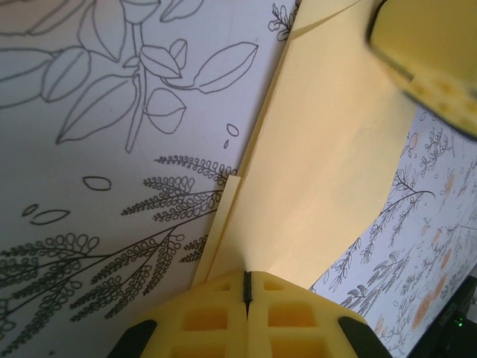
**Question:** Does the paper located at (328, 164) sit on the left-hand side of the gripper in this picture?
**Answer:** no

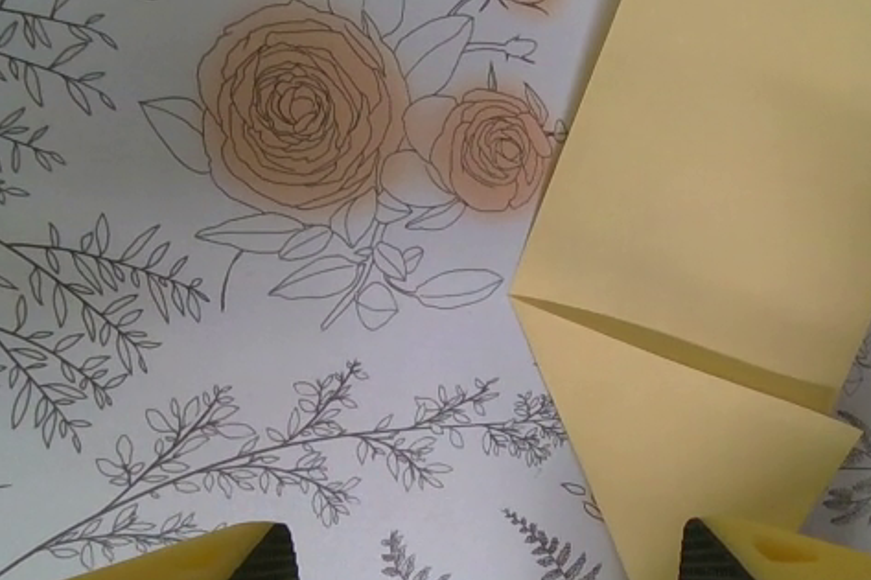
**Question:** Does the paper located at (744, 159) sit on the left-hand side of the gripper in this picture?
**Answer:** no

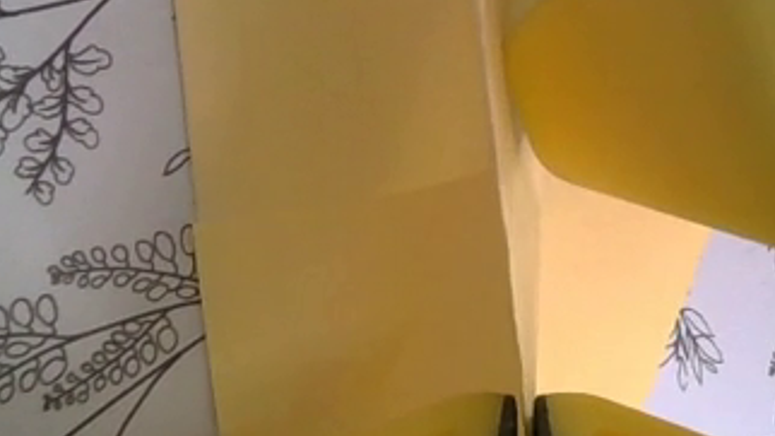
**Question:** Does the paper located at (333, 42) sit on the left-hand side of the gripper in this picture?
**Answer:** yes

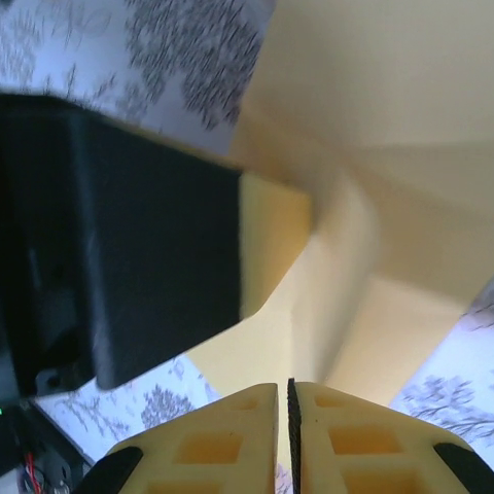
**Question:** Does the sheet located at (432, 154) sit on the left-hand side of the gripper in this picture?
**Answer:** no

